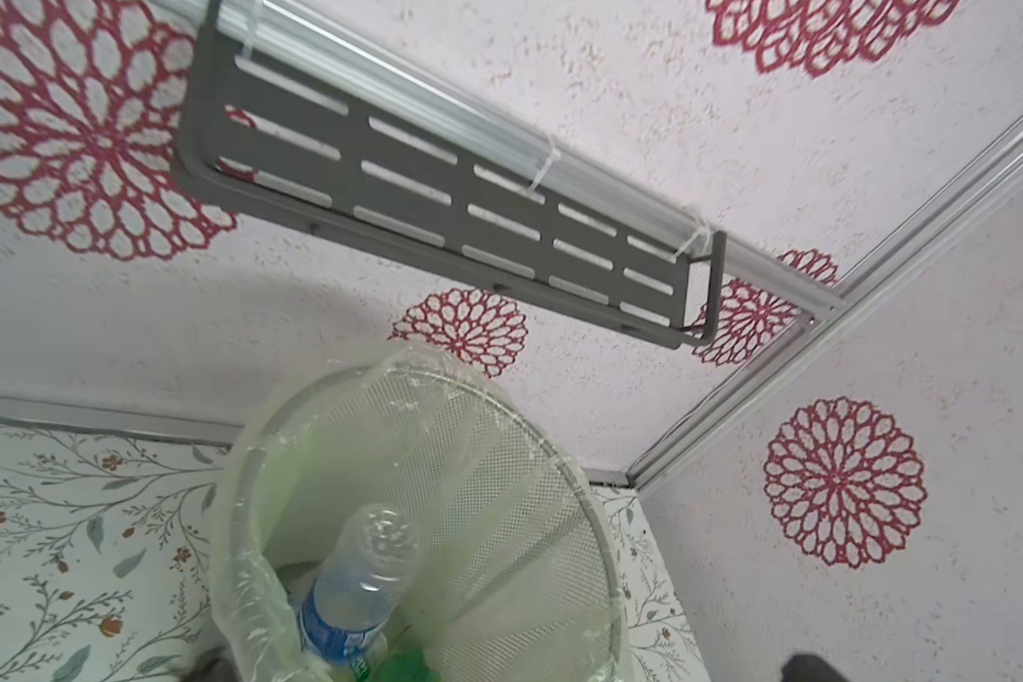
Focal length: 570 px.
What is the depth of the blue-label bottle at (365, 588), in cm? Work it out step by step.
True size ≈ 6.5 cm
Opposite edges: (320, 565), (397, 605)
Size in pixels = √((397 - 320)² + (605 - 565)²) = 87 px
Distance from the camera = focal length × true size / size in pixels = 570 × 6.5 / 87 = 42.6 cm
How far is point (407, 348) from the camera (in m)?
0.42
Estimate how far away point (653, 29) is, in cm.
45.4
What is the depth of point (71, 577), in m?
0.48
